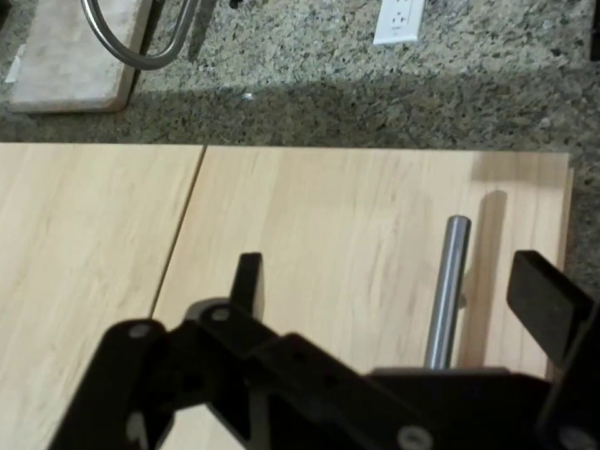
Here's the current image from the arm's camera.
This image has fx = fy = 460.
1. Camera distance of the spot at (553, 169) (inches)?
10.1 inches or so.
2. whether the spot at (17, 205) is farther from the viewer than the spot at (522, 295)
yes
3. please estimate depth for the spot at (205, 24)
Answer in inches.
I'd estimate 36.3 inches.
